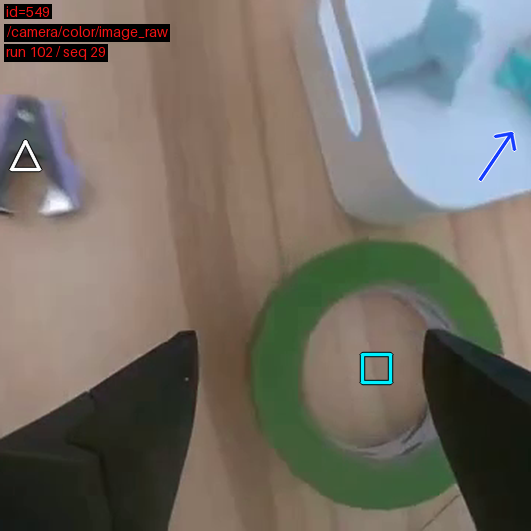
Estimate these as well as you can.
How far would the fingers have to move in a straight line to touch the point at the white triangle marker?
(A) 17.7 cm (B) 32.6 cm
(A) 17.7 cm
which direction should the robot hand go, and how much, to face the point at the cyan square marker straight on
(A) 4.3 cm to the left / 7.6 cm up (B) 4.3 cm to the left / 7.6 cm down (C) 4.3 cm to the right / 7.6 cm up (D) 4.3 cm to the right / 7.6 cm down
(D) 4.3 cm to the right / 7.6 cm down
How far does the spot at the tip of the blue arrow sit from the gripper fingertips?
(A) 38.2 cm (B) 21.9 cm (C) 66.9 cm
(B) 21.9 cm
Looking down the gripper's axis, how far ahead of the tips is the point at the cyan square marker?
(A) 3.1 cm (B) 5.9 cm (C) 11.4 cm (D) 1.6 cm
(C) 11.4 cm
